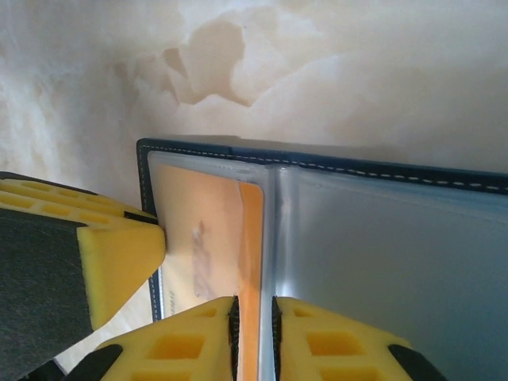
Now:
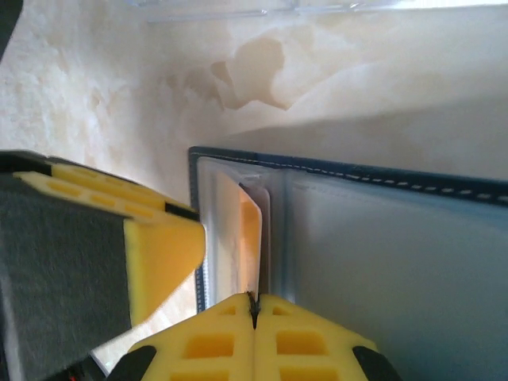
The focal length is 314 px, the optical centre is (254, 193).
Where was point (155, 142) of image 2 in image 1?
[106, 139]
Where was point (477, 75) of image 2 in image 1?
[465, 72]
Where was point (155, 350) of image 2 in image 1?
on the gripper
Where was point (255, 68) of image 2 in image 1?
[212, 57]
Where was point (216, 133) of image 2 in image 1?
[172, 131]
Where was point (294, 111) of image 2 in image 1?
[258, 108]
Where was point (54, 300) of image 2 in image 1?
moved
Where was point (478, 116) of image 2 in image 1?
[465, 120]
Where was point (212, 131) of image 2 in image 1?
[167, 128]
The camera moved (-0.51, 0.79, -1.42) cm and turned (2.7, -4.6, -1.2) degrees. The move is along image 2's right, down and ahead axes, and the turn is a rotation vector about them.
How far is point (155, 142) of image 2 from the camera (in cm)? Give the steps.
Same point in image 1: (106, 139)
Lens distortion: small
With the camera's turn undone = (106, 139) rotated by (-2.7, 4.6, 1.2) degrees = (138, 153)
Parallax in x = 138 - 155 = -17 px
Pixels from centre = 138 - 254 = -116 px
Depth = (focal length · move right - pixels from centre · move ahead) / parallax = (314 · (-0.51) - (-116) · (-1.42)) / (-17) = (-160.14 - 164.72) / (-17) = -324.86 / (-17) = 19.1 cm
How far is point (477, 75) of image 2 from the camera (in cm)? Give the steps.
Same point in image 1: (465, 72)
Lens distortion: small
With the camera's turn undone = (465, 72) rotated by (-2.7, 4.6, 1.2) degrees = (502, 87)
Parallax in x = 502 - 477 = 25 px
Pixels from centre = 502 - 254 = 248 px
Depth = (focal length · move right - pixels from centre · move ahead) / parallax = (314 · (-0.51) - 248 · (-1.42)) / 25 = (-160.14 - (-352.16)) / 25 = 192.02 / 25 = 7.7 cm
